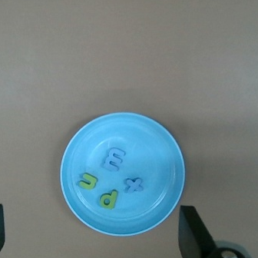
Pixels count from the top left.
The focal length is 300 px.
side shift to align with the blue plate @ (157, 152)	right by 0.089 meters
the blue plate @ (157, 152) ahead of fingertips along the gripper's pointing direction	0.329 meters
